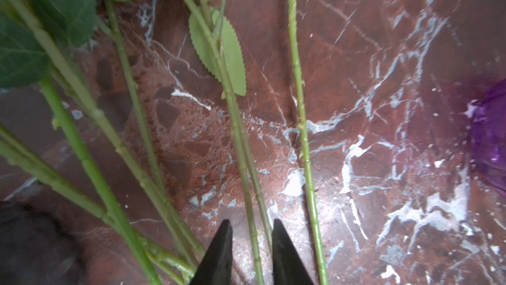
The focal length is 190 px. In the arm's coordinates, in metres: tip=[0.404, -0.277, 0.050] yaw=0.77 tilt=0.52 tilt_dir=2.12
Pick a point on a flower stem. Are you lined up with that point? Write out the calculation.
Flower stem: at (311, 195)
Spot straight below the gripper: (243, 201)
Offset right in the image ≈ 0.046 m
Offset up in the image ≈ 0.004 m
Image right, in the arm's axes = (cos(yaw), sin(yaw)) = (cos(0.77), sin(0.77)) = (0.718, 0.696)
Image up, in the arm's axes = (-sin(yaw), cos(yaw)) = (-0.696, 0.718)
Move = offset right × image right + offset up × image up = 0.046 × (0.718, 0.696) + 0.004 × (-0.696, 0.718) = (0.030, 0.035) m
Target = tip + move = (0.404, -0.277) + (0.030, 0.035) = (0.434, -0.242) m
Distance to move = √(0.030² + 0.035²) = 0.046 m
Lined up (within 0.02 m)? 0.046 ≥ 0.02, so no
